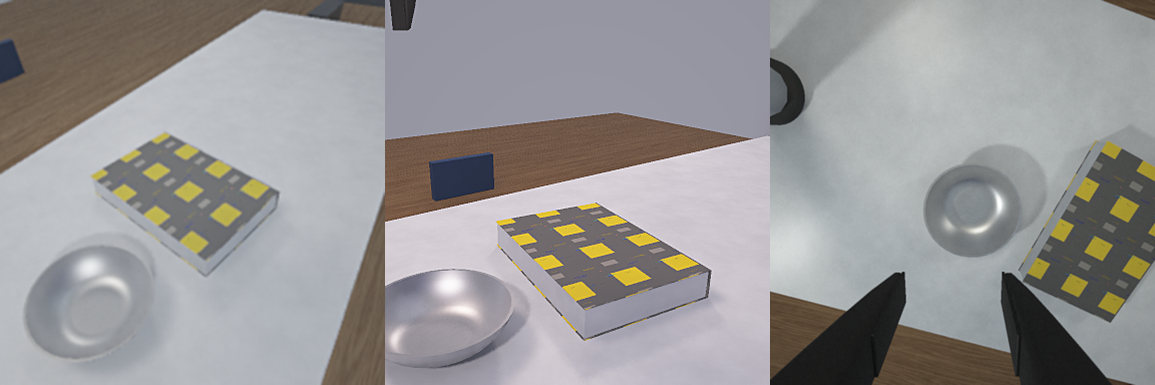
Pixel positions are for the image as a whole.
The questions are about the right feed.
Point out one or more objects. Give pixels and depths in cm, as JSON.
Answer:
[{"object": "book", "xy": [1107, 230], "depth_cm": 37.6}, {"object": "bowl", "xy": [972, 209], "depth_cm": 40.8}]

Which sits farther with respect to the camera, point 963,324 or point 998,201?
point 963,324

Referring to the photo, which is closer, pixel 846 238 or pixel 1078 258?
pixel 1078 258

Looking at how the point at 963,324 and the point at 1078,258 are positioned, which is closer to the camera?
the point at 1078,258

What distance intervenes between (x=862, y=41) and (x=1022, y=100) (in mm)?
238

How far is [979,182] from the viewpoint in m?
0.398

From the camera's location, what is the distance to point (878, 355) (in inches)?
3.64

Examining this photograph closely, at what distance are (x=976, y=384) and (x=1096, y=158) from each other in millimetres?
1566

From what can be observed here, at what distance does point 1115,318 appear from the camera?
44.6cm

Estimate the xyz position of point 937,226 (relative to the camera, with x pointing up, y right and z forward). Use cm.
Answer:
(-5.1, -3.6, 39.6)

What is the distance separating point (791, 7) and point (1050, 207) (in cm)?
46.2

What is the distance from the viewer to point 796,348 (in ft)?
4.670

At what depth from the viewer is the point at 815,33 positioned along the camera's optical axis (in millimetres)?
365

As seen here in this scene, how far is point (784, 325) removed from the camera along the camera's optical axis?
1394 millimetres

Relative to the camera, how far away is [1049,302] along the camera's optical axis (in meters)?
0.443

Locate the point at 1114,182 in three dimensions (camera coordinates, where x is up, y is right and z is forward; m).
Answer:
(0.015, 0.216, 0.360)

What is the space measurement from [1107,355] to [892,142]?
0.527 meters

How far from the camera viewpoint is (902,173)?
1.321 ft
